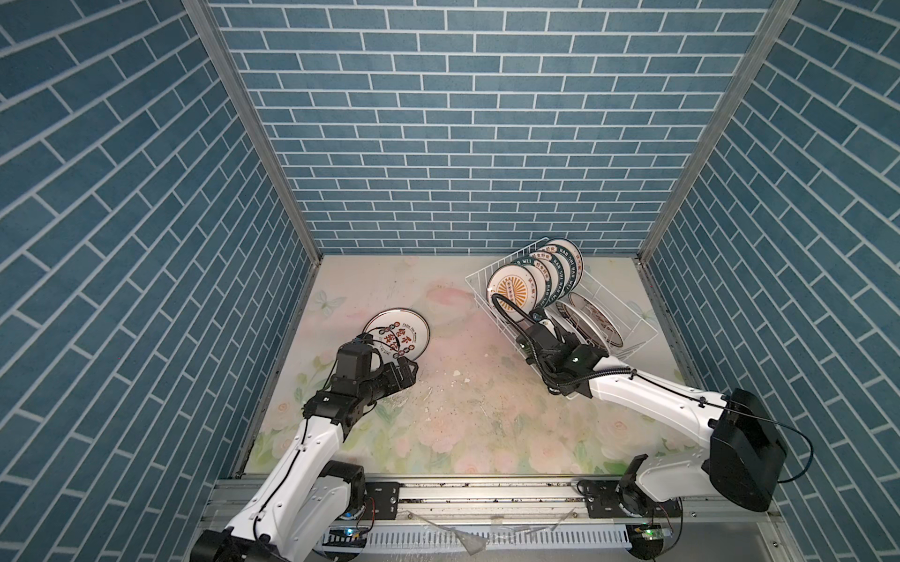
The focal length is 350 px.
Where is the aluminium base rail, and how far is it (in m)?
(378, 498), 0.748 m
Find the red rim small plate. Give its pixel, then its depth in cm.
(578, 255), 102.9 cm
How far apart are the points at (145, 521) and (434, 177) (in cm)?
96.4
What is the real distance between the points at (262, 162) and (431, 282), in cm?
59.3
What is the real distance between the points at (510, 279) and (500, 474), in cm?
51.9
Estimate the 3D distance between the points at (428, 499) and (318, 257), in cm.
88.4
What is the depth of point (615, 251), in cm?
127.4
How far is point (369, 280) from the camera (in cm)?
117.3
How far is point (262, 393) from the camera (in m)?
0.953
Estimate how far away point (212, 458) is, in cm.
76.5
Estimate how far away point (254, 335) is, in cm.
92.0
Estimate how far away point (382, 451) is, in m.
0.822
